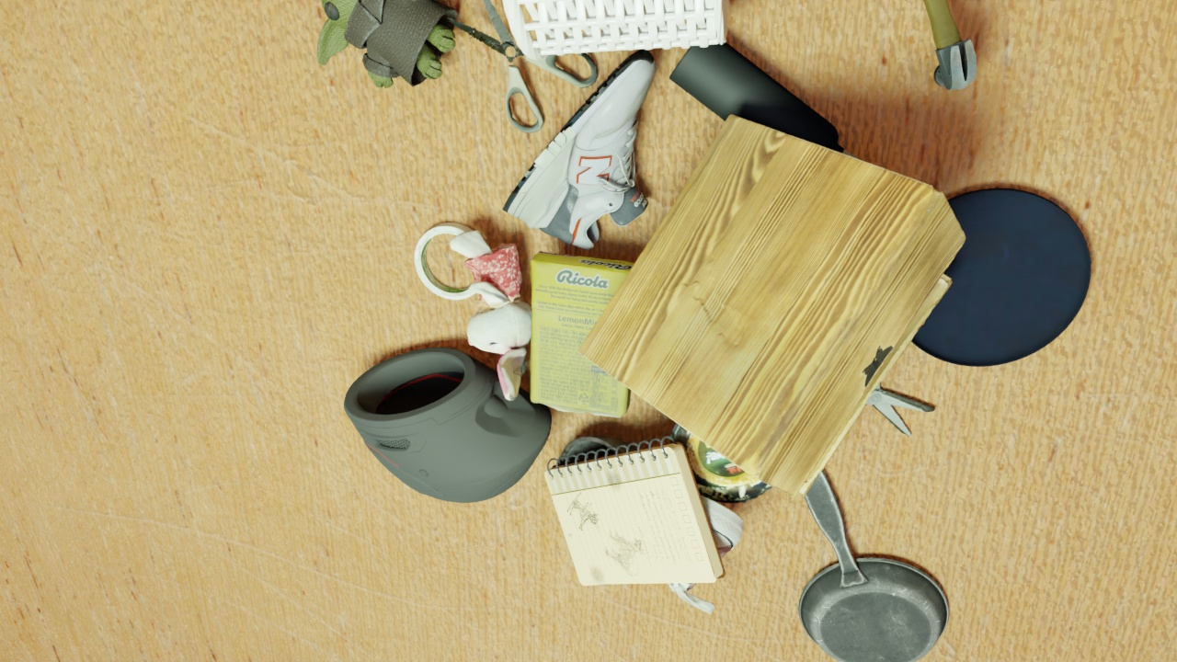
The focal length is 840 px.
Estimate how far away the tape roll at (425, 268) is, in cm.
102.7
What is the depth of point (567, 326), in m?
0.929
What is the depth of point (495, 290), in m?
0.937
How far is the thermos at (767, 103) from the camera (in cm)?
85.9
